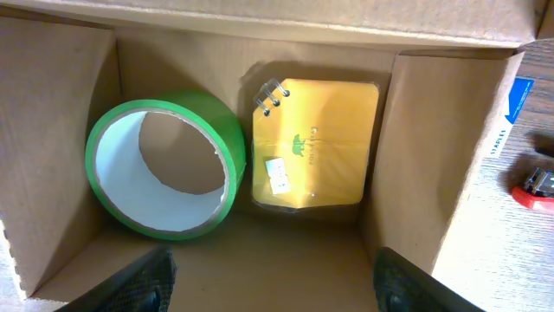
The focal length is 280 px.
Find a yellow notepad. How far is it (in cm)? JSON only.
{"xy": [312, 135], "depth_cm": 17.8}
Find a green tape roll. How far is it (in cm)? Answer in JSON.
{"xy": [168, 213], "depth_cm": 19.5}
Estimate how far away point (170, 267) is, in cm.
9.3
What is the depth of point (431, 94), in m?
0.130
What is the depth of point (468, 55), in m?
0.106
